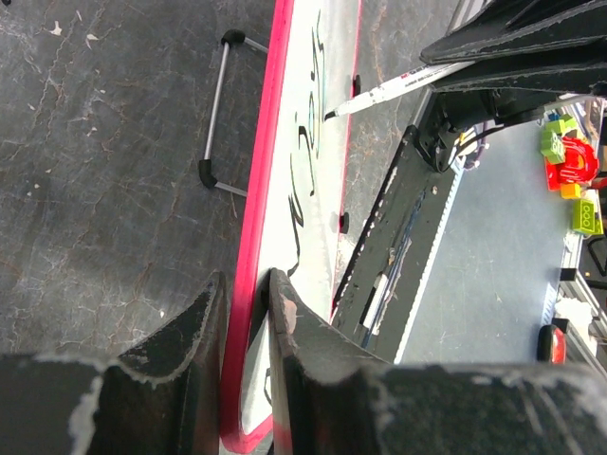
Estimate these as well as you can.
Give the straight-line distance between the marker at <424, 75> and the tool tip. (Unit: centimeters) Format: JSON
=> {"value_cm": 15.6}
